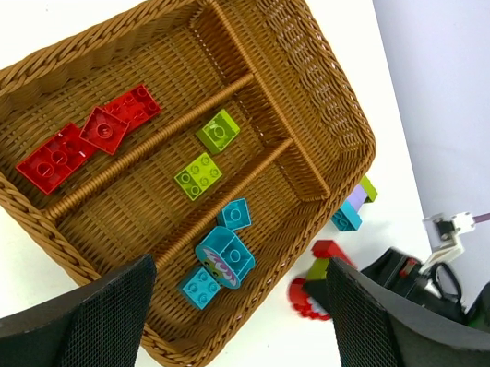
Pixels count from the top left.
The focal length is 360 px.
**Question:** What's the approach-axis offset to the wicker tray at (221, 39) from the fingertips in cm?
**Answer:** ~31.5 cm

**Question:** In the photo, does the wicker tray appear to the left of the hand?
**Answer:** yes

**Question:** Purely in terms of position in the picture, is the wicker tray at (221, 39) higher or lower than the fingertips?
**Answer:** higher

